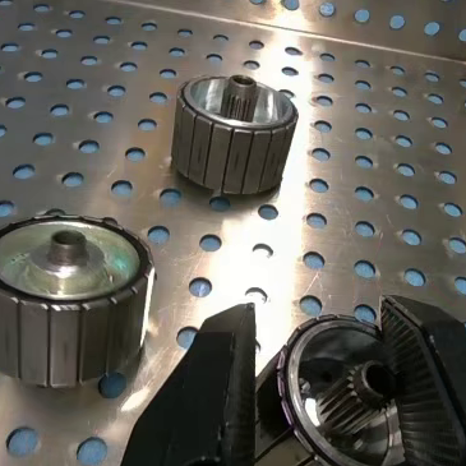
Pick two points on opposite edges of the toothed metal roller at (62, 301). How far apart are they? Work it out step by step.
True size ~ 3.9 cm
Endpoints: (62, 216), (62, 386)
Size in pixels = 386 - 216 = 170 px
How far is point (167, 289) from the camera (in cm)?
14.3
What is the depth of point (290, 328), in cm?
14.1
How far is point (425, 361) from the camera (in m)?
0.078
